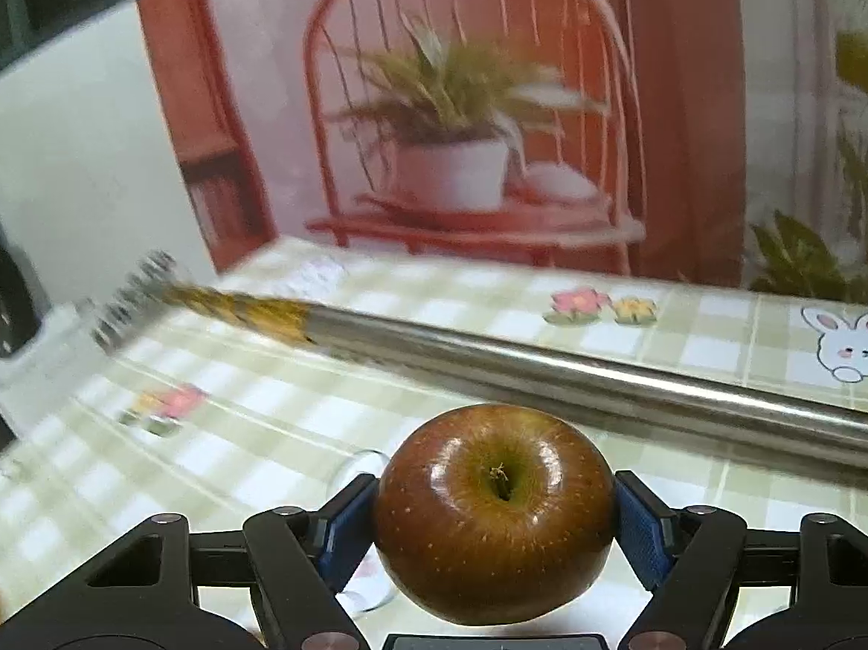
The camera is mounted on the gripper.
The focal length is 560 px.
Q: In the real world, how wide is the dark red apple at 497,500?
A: 5.5 cm
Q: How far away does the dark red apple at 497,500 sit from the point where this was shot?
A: 12.2 cm
